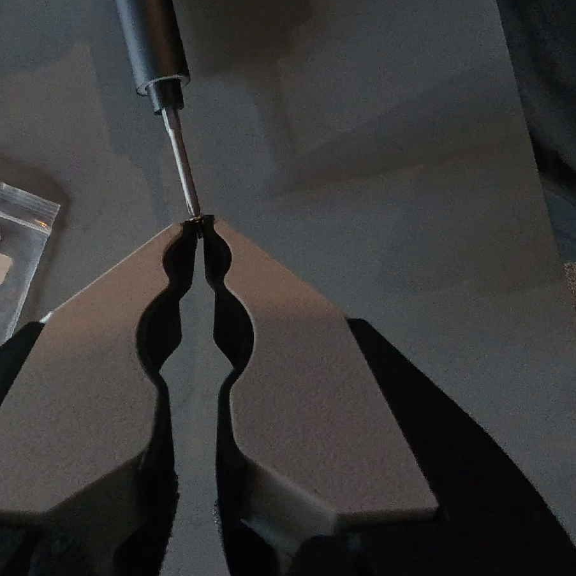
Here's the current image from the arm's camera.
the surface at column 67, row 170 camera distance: 15 centimeters
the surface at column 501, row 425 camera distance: 18 centimeters
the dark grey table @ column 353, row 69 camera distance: 16 centimeters
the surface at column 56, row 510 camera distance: 6 centimeters
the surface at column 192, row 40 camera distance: 15 centimeters
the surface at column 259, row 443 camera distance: 7 centimeters
